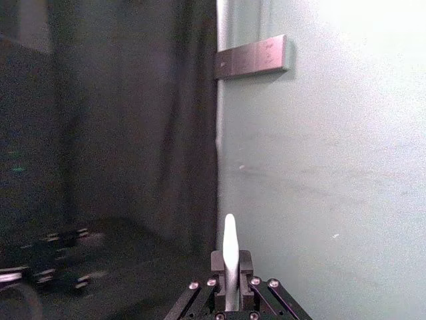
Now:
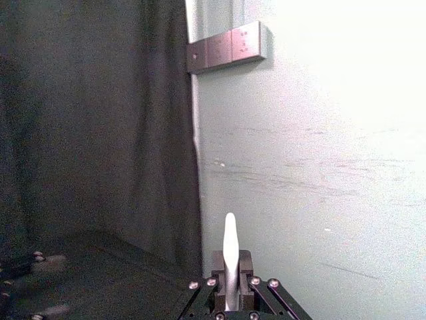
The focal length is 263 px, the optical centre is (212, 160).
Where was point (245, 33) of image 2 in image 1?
[270, 45]
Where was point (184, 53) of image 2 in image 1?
[213, 61]
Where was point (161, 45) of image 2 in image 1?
[192, 52]
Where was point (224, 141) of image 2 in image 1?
[245, 144]
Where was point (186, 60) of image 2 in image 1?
[214, 67]
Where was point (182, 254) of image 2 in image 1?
[197, 246]
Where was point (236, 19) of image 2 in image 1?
[263, 31]
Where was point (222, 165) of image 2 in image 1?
[241, 166]
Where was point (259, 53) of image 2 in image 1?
[282, 65]
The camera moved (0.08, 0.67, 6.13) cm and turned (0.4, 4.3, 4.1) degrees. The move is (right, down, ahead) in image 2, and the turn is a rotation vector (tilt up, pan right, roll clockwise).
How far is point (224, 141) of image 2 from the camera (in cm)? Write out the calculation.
Match in image 1: (245, 144)
Lens distortion: small
Corrected for the turn = (245, 144) rotated by (-0.4, -4.3, -4.1) degrees = (224, 144)
Parallax in y = 144 − 141 = 3 px, too small to triangulate
Depth by eye ≈ 80.5 cm
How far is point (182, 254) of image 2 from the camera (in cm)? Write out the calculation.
Match in image 1: (197, 246)
Lens distortion: small
Corrected for the turn = (197, 246) rotated by (-0.4, -4.3, -4.1) degrees = (183, 250)
Parallax in y = 250 − 254 = -4 px, too small to triangulate
Depth by eye ≈ 86.4 cm
